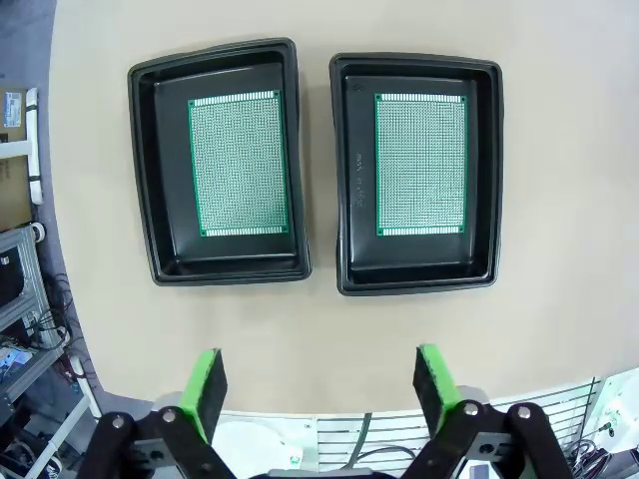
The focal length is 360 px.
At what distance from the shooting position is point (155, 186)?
281 millimetres

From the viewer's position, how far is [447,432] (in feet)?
0.287

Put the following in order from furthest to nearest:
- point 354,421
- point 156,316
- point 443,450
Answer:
point 354,421 → point 156,316 → point 443,450

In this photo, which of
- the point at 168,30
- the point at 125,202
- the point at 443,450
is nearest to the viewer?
the point at 443,450

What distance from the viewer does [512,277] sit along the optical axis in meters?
0.319

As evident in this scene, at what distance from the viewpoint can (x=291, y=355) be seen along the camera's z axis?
345 mm

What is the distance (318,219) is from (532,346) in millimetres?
277

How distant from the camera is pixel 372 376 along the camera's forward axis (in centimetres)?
35.1

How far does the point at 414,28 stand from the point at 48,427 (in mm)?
2624

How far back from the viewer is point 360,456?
56.0cm

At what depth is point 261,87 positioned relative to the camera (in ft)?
0.894

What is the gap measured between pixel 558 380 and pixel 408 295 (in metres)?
0.250

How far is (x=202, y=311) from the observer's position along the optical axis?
333 mm

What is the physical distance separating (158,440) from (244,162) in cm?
24.0

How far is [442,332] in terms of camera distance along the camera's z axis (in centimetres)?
33.6

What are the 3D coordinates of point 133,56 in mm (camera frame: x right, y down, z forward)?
(-170, -170, 264)

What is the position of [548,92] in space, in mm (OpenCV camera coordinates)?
(214, -142, 267)

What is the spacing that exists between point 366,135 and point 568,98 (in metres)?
0.208

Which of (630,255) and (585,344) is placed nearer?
(630,255)

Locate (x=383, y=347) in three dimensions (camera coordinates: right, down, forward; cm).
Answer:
(6.3, 10.2, 34.1)

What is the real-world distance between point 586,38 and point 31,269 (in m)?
1.696

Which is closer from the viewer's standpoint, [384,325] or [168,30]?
[168,30]

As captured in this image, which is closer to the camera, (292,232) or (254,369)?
(292,232)
